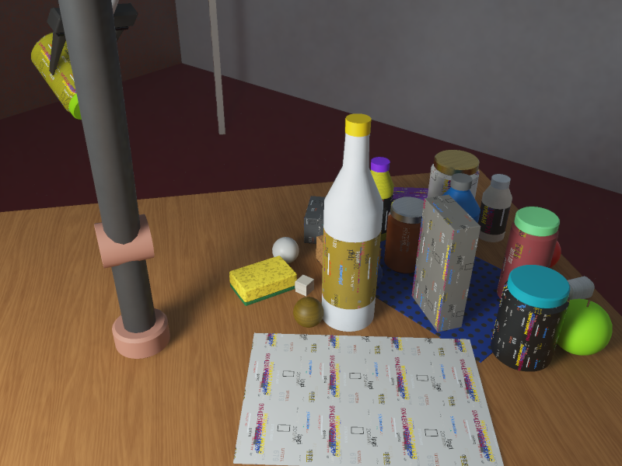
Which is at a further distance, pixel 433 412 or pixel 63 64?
pixel 63 64

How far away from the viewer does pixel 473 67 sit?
10.648 feet

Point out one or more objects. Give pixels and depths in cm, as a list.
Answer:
- bottle [351, 234]: 76.3 cm

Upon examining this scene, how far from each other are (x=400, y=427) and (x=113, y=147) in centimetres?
44.6

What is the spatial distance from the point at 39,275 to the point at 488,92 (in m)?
2.797

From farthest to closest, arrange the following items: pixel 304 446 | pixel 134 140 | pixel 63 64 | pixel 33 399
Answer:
pixel 134 140 → pixel 63 64 → pixel 33 399 → pixel 304 446

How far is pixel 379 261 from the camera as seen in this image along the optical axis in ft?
3.146

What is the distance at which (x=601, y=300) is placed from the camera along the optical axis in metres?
0.913

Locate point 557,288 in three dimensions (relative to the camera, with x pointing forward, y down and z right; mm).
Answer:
(738, 67, 299)

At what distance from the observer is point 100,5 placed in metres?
0.499

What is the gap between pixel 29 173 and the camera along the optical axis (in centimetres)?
315.6

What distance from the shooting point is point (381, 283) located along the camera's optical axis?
0.942 m

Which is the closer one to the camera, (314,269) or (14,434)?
(14,434)

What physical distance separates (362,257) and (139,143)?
2942mm

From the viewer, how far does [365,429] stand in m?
0.709

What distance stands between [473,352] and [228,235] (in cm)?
45.7

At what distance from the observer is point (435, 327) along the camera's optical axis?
2.803 feet

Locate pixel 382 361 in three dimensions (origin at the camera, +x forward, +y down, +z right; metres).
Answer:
(0.801, 0.169, 0.094)
